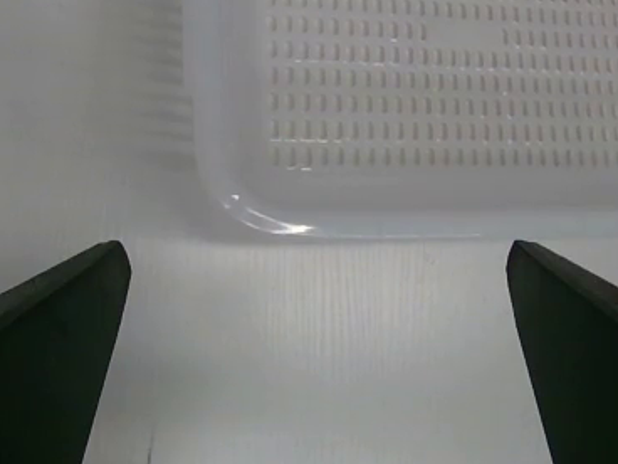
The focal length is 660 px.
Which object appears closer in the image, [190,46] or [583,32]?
[190,46]

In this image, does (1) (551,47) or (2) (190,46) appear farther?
(1) (551,47)

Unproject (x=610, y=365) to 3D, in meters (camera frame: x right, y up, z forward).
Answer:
(0.045, -0.020, 0.099)

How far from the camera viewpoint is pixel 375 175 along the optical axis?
0.386 metres

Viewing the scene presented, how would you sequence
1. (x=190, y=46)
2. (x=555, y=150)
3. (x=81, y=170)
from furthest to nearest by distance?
(x=555, y=150) → (x=81, y=170) → (x=190, y=46)

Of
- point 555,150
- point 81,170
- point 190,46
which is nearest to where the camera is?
point 190,46

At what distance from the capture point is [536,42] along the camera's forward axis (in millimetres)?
414

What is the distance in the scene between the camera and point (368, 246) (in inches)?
15.15

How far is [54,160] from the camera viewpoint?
35.1 centimetres

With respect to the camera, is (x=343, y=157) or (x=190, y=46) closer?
(x=190, y=46)

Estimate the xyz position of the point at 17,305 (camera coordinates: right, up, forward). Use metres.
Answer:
(-0.045, -0.011, 0.105)

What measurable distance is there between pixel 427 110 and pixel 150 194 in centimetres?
17.1

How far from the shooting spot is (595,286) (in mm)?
111

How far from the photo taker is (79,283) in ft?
0.407

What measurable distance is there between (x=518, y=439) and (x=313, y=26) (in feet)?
0.896

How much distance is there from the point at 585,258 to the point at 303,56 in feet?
0.714

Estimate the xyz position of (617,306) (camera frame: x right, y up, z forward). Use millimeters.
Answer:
(48, -11, 102)

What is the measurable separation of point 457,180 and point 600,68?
131mm

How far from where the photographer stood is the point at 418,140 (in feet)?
1.287

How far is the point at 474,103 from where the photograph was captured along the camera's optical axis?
1.318 ft

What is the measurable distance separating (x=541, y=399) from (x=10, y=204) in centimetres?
29.8

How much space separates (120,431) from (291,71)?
0.216 m

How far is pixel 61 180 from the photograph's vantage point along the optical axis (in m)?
0.351
